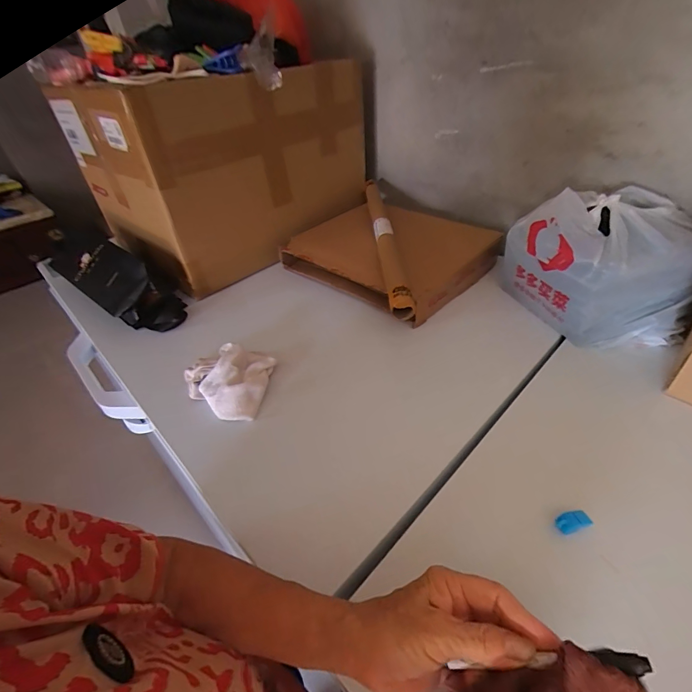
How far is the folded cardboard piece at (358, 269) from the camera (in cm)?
78.6
